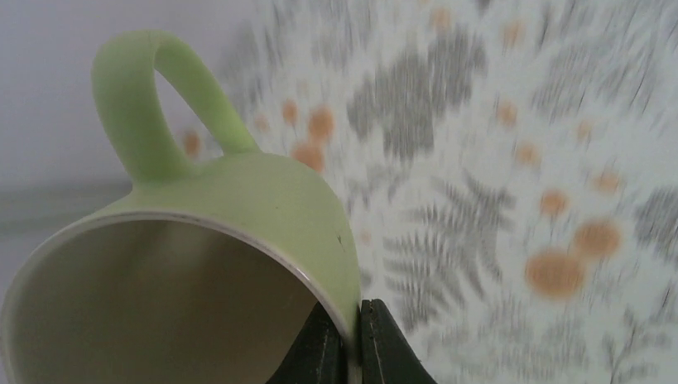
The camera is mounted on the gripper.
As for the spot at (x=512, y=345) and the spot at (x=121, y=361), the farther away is the spot at (x=512, y=345).
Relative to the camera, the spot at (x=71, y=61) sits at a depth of 0.283 m.
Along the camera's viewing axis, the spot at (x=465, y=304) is 0.310 m out.
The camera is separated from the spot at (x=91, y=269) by 0.095 m.
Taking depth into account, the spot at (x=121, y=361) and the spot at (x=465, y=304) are 0.273 m apart.
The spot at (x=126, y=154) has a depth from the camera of 0.083 m.
